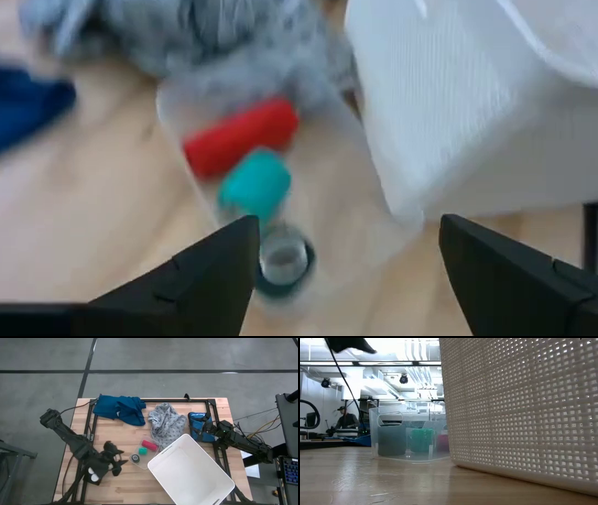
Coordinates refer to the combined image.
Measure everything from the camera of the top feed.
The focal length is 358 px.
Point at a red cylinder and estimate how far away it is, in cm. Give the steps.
Pixel: (240, 138)
Edge pixels: (188, 164), (296, 114)
Apparent size = √((296 − 188)² + (164 − 114)²) = 119 px
Physical size ≈ 11.1 cm
Depth = focal length × physical size / apparent size = 358 × 11.1 / 119 = 33.4 cm
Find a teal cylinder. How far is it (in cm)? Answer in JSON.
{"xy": [255, 180], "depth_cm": 28.8}
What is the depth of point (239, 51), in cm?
35.6
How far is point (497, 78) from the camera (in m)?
0.189
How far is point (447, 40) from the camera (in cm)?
22.8
